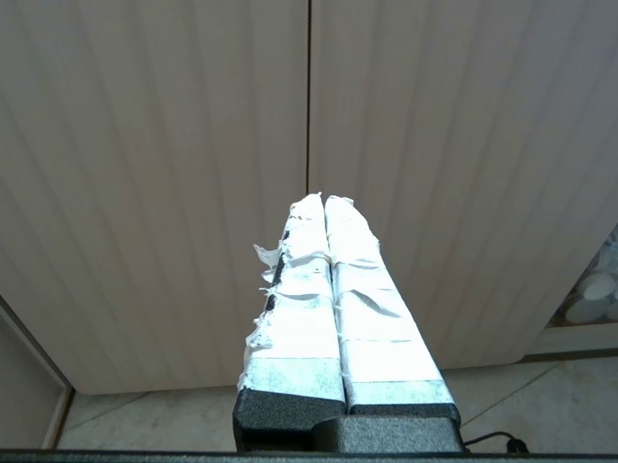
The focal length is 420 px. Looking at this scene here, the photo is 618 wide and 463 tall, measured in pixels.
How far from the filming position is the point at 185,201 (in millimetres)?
473

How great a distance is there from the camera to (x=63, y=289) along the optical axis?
0.559 meters

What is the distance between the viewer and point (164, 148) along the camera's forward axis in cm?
42.4

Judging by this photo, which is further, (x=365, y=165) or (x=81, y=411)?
(x=81, y=411)

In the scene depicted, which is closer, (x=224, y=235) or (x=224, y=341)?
(x=224, y=235)

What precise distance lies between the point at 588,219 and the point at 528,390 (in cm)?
43.6

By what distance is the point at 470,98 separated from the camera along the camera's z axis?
42.3cm

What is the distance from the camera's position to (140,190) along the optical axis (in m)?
0.456

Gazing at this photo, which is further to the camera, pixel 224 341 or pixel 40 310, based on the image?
pixel 224 341

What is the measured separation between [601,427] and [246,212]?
785mm

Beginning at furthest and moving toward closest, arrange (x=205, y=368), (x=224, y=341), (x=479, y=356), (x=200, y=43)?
(x=479, y=356)
(x=205, y=368)
(x=224, y=341)
(x=200, y=43)

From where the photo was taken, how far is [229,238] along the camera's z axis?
520 mm

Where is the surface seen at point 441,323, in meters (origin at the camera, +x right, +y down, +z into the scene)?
(0.218, 0.152, 0.704)

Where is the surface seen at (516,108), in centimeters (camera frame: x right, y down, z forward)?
(20.9, -12.5, 43.7)

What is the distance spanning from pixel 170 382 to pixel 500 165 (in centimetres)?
64.8

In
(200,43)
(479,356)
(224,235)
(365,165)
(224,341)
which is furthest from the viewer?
(479,356)

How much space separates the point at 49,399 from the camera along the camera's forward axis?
0.753 metres

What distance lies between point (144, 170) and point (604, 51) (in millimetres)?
460

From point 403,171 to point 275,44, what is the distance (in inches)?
7.84

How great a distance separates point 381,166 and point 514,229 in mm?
221

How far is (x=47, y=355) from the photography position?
735mm

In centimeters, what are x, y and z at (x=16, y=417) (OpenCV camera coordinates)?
(-48.0, 30.6, 66.1)

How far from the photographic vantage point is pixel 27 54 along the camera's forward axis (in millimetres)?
348
